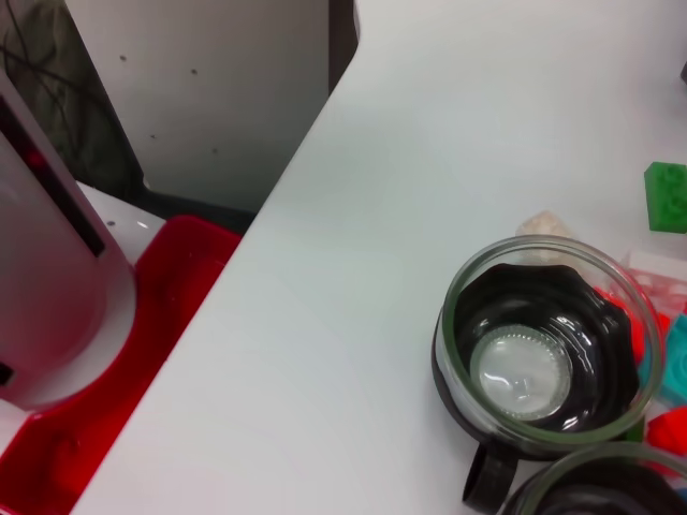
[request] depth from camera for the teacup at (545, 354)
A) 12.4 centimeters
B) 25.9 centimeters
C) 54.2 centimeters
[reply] B) 25.9 centimeters
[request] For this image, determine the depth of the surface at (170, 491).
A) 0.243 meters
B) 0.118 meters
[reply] A) 0.243 meters
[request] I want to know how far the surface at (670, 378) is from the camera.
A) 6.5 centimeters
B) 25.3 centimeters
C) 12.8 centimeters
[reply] B) 25.3 centimeters
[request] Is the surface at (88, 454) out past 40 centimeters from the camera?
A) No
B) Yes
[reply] B) Yes
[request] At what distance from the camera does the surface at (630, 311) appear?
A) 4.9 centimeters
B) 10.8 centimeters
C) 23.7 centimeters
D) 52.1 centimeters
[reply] C) 23.7 centimeters
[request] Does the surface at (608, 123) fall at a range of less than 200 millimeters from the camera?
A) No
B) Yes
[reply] A) No
